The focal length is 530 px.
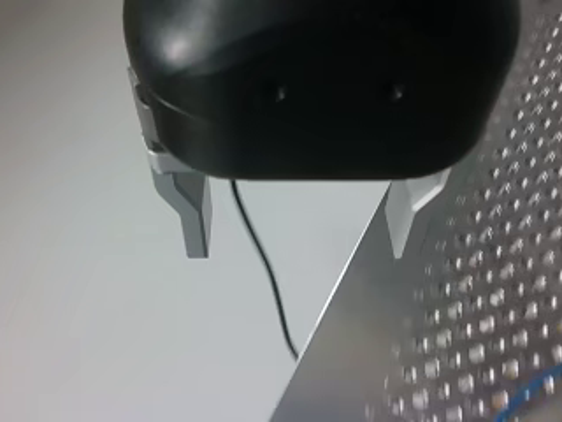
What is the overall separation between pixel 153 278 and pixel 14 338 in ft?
1.004

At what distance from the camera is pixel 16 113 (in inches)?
55.90

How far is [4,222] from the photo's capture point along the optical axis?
123.5 centimetres

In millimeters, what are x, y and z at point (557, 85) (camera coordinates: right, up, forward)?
(217, 98, 433)

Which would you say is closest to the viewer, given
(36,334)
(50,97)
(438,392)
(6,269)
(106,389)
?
(438,392)

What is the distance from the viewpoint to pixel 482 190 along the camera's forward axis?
15.16 inches

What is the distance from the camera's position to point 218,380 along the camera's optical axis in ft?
3.314

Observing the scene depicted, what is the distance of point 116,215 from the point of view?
1.224 meters

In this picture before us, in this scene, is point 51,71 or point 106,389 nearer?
point 106,389

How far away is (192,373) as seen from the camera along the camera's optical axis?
3.351 feet

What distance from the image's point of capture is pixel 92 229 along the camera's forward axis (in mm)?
1208

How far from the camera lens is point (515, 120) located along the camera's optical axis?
41.7 centimetres

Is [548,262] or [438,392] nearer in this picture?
[438,392]

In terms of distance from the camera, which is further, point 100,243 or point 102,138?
point 102,138

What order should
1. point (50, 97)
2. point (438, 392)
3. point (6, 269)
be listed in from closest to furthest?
point (438, 392) → point (6, 269) → point (50, 97)

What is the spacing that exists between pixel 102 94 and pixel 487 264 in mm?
1288

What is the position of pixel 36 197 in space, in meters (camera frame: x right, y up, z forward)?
(-0.590, 0.032, 1.269)

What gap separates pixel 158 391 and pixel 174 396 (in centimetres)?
3.4

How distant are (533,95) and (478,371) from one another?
22.9 centimetres

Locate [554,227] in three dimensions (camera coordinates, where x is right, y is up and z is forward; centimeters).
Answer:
(18.2, -1.1, 36.5)

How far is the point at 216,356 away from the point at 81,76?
0.895 meters

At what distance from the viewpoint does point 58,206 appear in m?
1.249

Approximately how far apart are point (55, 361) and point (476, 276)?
3.109 feet
